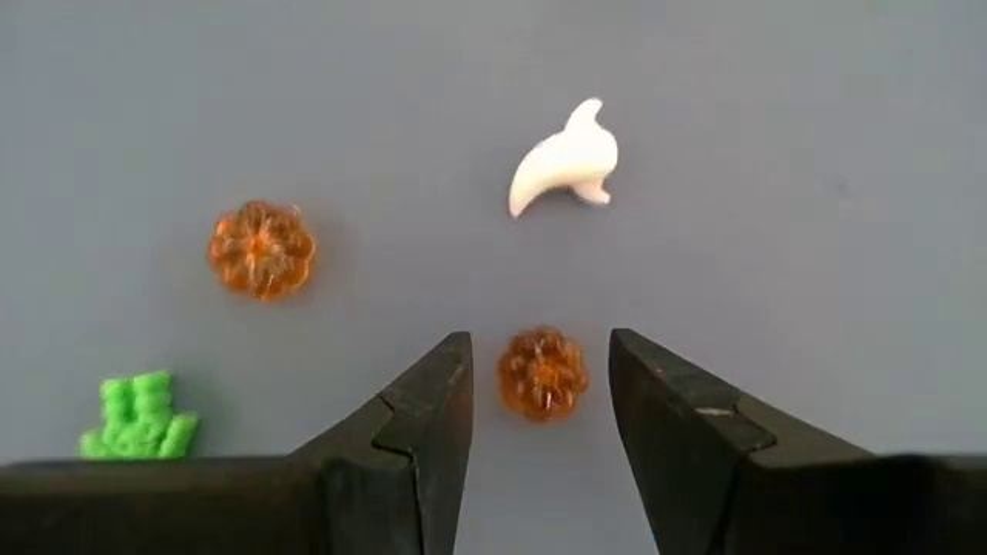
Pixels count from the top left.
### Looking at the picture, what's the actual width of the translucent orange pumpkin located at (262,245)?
23mm

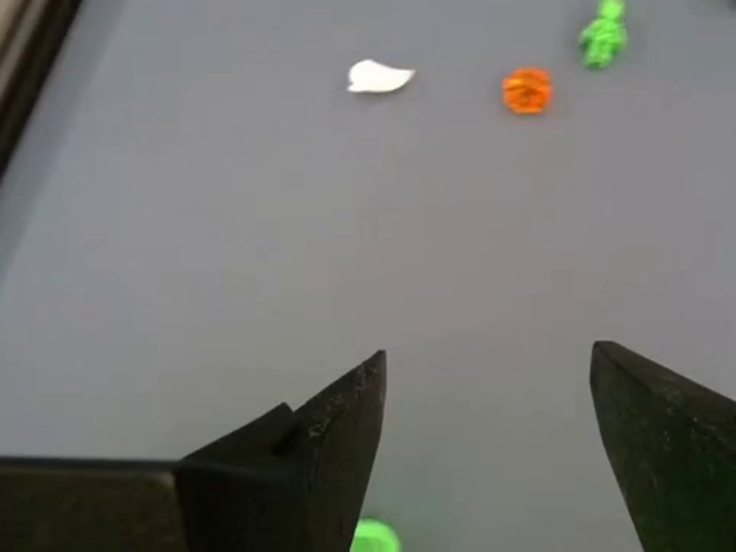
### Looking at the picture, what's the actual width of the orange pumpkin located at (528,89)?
25mm

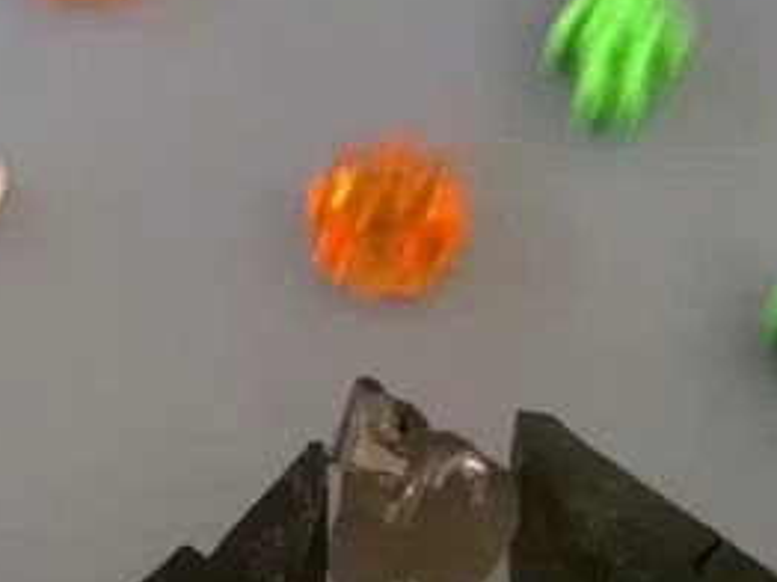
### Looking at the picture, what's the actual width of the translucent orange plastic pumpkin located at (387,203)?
24mm

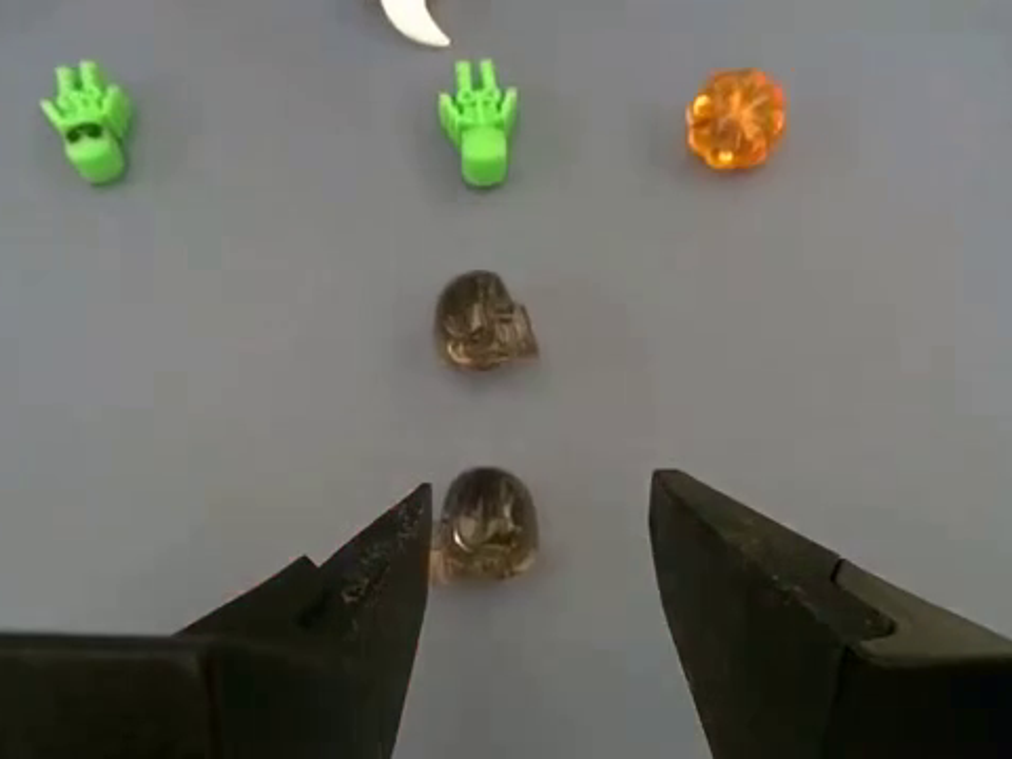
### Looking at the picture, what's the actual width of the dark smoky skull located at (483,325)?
19mm

